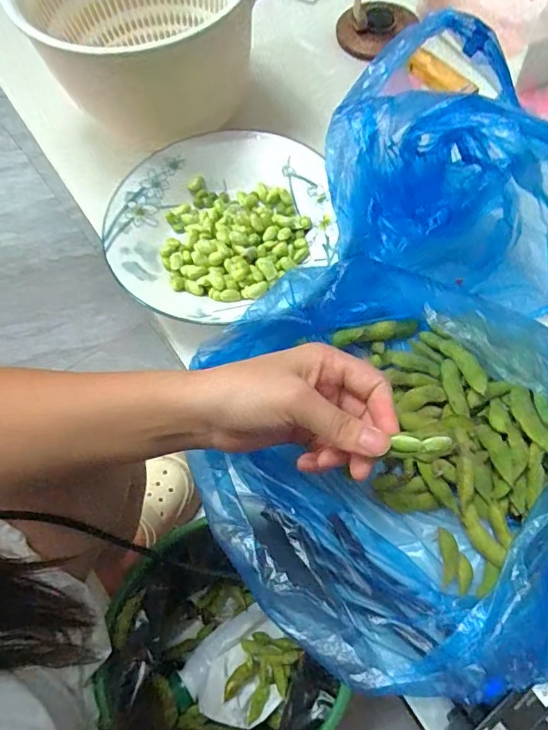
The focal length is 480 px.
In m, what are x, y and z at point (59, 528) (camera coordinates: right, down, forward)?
(-0.154, 0.121, 0.349)

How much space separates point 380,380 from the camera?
0.892ft

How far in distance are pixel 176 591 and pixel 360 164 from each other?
485 millimetres

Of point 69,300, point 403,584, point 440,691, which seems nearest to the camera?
point 440,691

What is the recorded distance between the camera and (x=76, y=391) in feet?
0.958

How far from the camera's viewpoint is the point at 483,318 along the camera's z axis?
0.990ft

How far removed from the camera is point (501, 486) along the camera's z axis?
29.0 centimetres

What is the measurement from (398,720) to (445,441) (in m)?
0.572

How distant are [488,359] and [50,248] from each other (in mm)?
914

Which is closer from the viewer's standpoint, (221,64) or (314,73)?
(221,64)

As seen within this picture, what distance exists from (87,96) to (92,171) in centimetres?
14.0

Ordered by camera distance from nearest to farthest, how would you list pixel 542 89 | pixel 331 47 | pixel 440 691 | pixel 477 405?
pixel 440 691
pixel 477 405
pixel 542 89
pixel 331 47

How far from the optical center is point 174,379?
273 mm

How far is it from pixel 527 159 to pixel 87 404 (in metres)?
0.314

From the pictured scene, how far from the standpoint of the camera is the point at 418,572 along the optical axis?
279 mm

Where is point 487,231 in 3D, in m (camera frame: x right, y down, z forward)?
(0.177, -0.107, 0.393)

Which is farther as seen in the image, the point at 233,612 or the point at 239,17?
the point at 233,612

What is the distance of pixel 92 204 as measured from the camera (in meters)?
0.622

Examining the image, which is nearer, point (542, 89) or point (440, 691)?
point (440, 691)

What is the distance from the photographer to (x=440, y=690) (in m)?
0.215

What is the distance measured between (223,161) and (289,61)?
34.1 centimetres

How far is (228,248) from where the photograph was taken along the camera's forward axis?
0.397 meters

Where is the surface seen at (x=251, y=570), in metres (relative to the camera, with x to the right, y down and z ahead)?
(-0.012, 0.120, 0.266)
